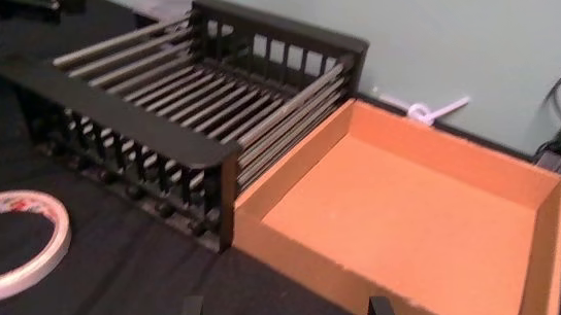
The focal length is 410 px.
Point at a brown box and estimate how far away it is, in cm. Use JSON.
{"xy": [388, 206], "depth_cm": 34.8}
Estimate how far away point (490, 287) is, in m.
0.289
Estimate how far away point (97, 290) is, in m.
0.258
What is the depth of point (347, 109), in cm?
39.8
